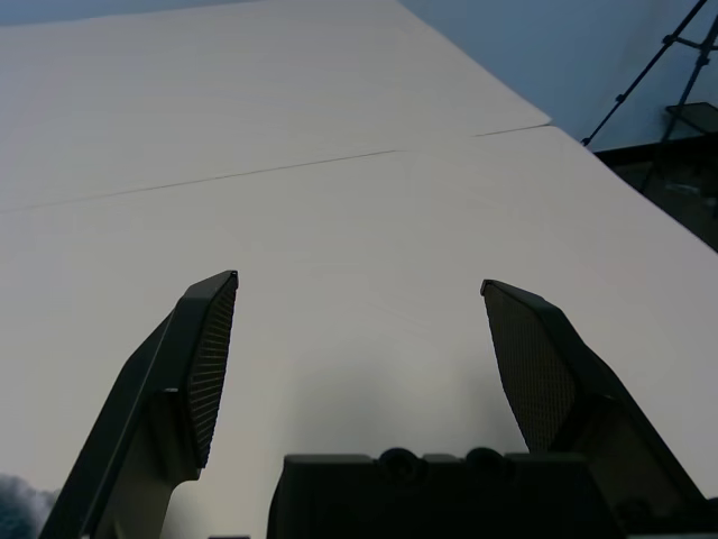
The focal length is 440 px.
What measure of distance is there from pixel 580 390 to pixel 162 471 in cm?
8.1

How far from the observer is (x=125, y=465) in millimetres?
65

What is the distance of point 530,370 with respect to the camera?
4.12 inches

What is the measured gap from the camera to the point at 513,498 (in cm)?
6.1

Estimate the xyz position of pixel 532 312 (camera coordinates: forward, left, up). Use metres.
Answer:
(0.105, -0.043, -0.010)

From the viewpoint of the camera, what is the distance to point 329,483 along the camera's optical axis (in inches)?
2.46

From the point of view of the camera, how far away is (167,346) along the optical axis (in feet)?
0.283

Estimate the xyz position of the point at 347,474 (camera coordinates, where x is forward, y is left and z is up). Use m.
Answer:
(0.064, 0.001, -0.030)

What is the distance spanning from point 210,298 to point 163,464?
0.035m

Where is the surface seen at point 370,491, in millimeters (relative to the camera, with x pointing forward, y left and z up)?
(61, -2, -31)

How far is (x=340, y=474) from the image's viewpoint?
64 millimetres

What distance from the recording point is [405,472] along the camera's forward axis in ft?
0.216

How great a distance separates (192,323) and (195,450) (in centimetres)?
2.5

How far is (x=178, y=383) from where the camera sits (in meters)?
0.078

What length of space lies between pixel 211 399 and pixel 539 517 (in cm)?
6.6

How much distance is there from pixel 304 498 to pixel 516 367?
7.1cm

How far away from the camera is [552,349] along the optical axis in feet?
0.312

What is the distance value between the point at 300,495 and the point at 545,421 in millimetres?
62
